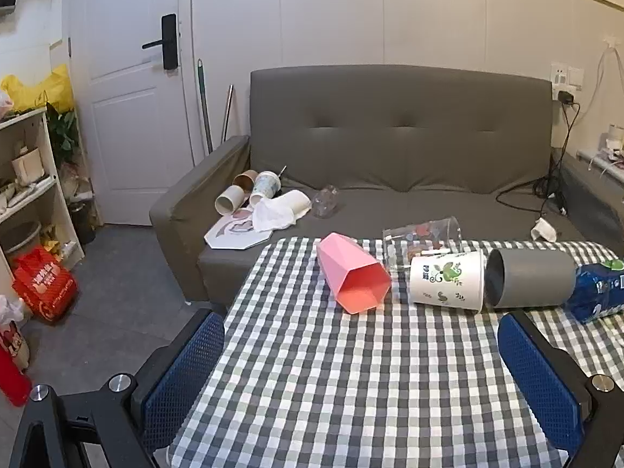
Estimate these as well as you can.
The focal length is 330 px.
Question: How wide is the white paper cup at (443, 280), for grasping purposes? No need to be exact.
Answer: 8 centimeters

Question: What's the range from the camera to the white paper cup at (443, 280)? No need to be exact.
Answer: 35 centimeters

